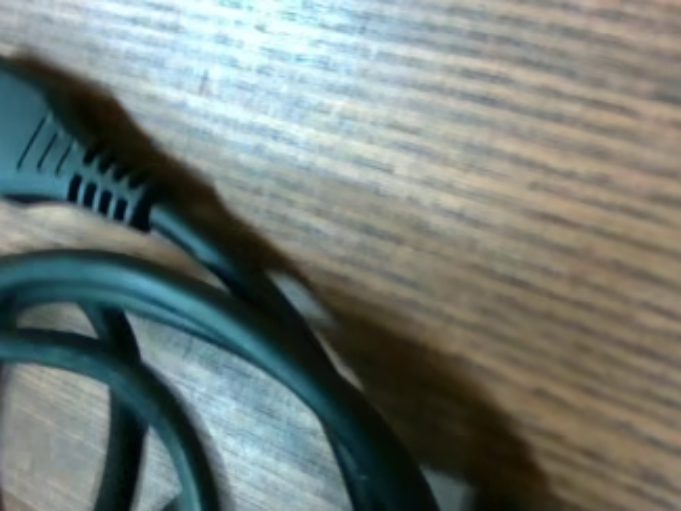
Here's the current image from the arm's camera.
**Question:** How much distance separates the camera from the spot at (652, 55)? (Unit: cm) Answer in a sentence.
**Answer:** In camera coordinates, the spot at (652, 55) has a depth of 7.5 centimetres.

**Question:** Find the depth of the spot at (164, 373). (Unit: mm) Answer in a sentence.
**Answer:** The depth of the spot at (164, 373) is 119 millimetres.

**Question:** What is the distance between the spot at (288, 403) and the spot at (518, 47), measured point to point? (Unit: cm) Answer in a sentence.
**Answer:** The real-world distance between the spot at (288, 403) and the spot at (518, 47) is approximately 6.3 centimetres.

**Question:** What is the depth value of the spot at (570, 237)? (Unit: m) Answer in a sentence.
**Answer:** In camera coordinates, the spot at (570, 237) has a depth of 0.084 metres.

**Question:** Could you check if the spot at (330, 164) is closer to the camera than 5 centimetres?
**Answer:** No

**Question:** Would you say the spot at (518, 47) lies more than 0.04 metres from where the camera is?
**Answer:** Yes

